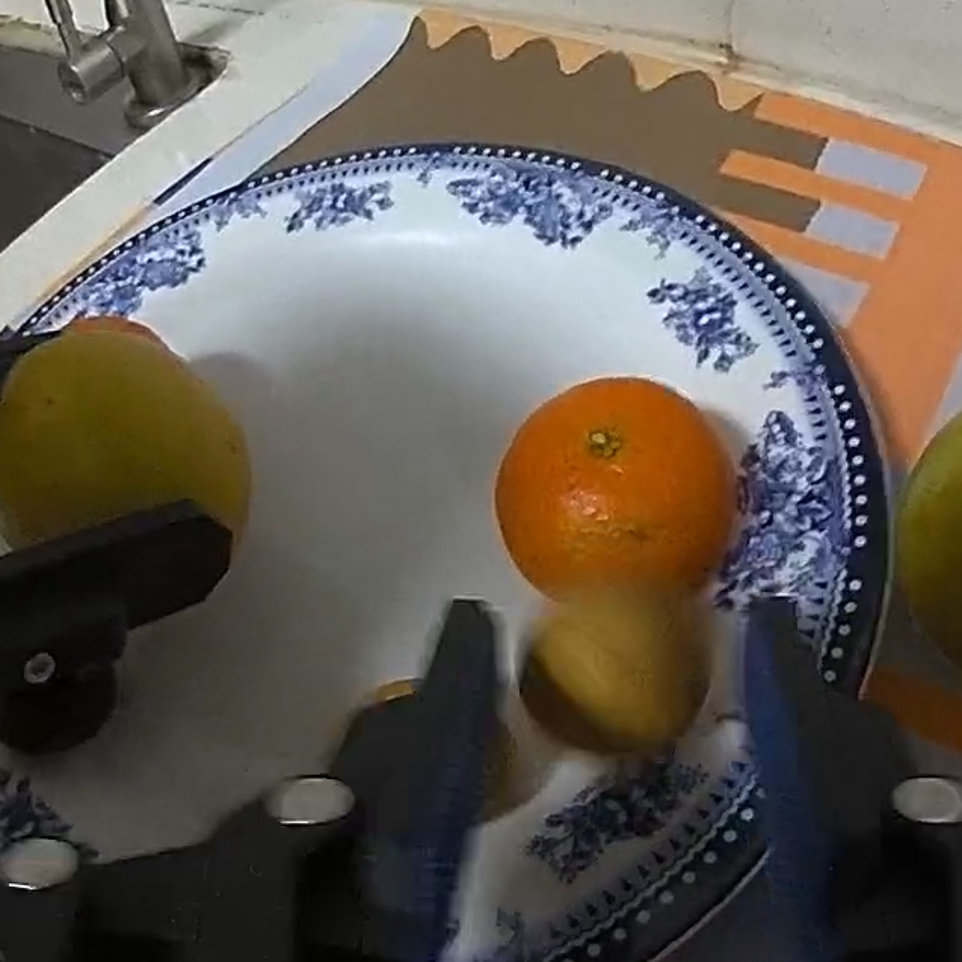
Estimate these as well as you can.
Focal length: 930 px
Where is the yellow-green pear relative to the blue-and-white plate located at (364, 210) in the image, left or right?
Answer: left
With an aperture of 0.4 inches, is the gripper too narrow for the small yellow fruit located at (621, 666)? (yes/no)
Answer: yes
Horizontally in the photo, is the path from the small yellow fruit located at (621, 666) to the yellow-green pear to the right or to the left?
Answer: left
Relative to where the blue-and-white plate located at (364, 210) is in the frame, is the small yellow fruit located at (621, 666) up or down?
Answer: down
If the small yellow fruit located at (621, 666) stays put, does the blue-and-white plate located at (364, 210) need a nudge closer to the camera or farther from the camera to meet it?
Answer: closer
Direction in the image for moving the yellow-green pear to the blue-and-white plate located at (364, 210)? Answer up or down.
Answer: up
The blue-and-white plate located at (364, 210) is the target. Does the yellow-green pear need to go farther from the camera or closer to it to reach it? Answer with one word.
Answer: farther
